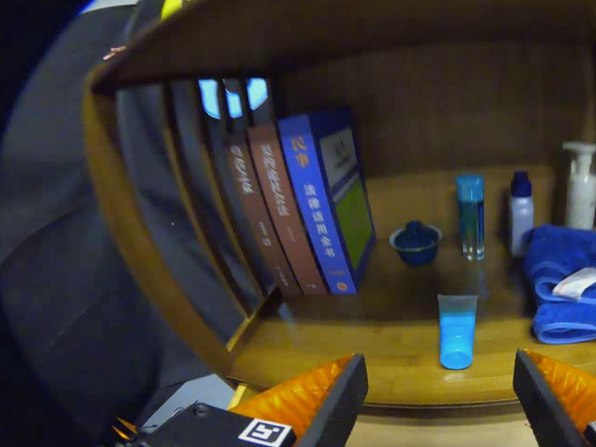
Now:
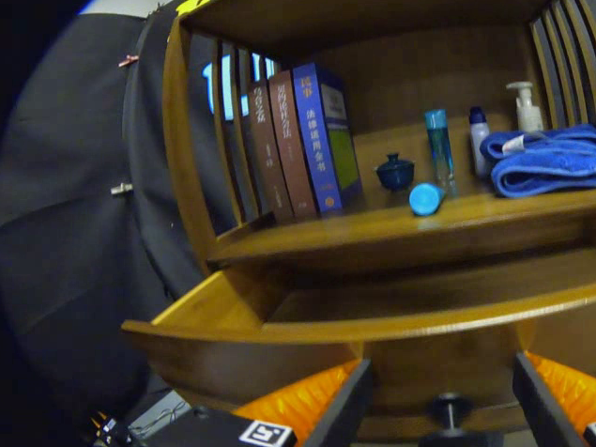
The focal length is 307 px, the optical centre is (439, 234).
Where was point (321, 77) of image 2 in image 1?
[319, 129]
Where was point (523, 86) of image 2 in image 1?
[583, 150]
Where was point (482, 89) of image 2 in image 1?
[529, 131]
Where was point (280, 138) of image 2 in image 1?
[274, 215]
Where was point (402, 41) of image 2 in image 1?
[431, 56]
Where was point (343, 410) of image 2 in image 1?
on the gripper
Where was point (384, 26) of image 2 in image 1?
[408, 38]
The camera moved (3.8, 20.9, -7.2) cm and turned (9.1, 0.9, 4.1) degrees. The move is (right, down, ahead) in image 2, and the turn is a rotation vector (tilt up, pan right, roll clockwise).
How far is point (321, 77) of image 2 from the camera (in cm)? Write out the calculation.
Same point in image 1: (319, 129)
Lens distortion: too large to triangulate
Depth ≈ 40.2 cm
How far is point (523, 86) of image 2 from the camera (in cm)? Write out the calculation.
Same point in image 1: (583, 150)
Lens distortion: too large to triangulate
Depth ≈ 46.5 cm
